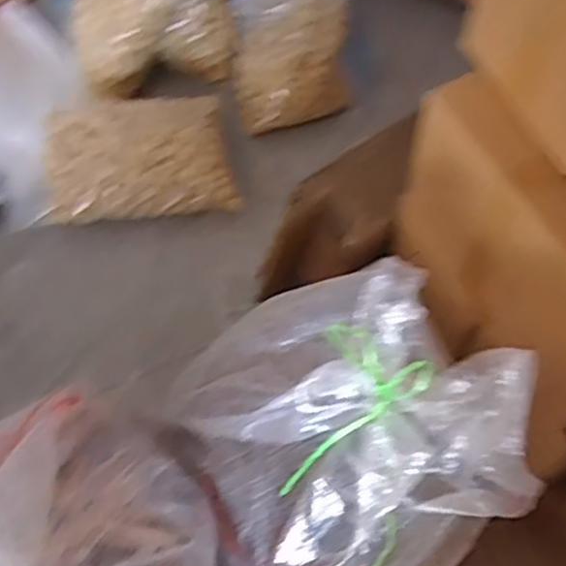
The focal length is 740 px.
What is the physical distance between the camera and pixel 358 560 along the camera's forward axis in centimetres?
77.4

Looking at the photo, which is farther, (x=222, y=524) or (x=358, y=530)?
(x=222, y=524)

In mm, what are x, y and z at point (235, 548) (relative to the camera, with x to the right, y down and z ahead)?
(-56, 317, 864)

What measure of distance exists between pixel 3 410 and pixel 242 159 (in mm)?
755

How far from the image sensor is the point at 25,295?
4.843ft

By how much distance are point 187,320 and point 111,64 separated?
54.2cm

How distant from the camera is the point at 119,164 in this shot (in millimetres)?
1493

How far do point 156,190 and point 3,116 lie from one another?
53.0 cm

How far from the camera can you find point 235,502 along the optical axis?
2.858 feet

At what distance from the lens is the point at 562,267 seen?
69.3 cm

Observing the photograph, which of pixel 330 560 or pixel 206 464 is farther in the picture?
pixel 206 464

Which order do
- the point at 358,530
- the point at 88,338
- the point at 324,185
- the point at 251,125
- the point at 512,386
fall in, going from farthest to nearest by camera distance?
the point at 251,125
the point at 88,338
the point at 324,185
the point at 358,530
the point at 512,386

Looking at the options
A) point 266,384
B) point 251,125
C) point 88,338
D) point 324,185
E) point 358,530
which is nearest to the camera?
point 358,530

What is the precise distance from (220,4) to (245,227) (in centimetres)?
47.9

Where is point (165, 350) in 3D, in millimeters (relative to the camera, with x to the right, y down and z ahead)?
(-241, 140, 1526)

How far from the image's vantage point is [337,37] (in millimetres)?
1611

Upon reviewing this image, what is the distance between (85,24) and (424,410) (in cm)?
116.7

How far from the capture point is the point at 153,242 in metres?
1.525

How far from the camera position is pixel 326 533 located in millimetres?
741

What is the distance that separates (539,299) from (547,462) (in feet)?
0.809

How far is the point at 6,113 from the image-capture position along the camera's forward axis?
1.785 metres

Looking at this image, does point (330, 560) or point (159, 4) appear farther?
point (159, 4)

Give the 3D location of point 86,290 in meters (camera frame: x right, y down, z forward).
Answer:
(-0.394, 0.017, 1.511)
